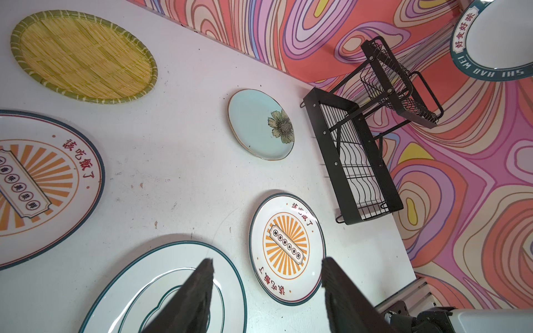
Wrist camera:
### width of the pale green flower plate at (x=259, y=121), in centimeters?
About 19.7 cm.

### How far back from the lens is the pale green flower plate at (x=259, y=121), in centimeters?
About 49.7 cm.

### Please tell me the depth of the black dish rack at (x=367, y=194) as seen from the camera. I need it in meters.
About 0.621 m.

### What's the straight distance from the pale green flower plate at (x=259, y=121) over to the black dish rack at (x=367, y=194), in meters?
About 0.425 m.

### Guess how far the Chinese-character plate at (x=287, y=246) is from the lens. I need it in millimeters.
About 398 mm.

